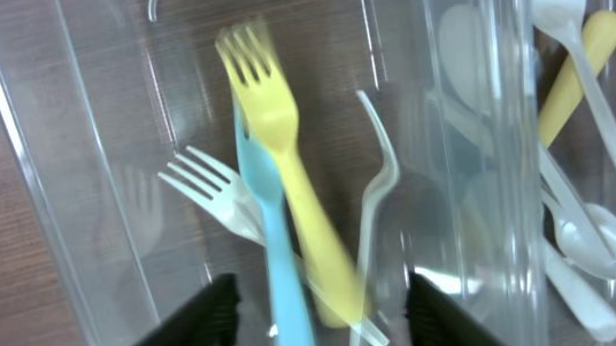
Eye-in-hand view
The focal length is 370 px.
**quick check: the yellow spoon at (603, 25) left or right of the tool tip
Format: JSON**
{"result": "right"}

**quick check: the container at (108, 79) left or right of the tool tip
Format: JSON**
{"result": "left"}

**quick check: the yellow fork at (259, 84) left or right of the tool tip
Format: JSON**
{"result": "left"}

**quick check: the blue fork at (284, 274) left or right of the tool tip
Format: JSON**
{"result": "left"}

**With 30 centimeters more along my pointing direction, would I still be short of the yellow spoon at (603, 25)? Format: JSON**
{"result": false}

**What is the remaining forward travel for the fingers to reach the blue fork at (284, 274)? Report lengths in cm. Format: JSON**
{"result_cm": 8.0}

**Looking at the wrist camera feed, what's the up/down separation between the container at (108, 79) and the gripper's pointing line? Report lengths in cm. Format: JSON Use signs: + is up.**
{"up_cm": 2.7}

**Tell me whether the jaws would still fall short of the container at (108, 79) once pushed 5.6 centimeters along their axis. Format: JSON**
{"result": true}

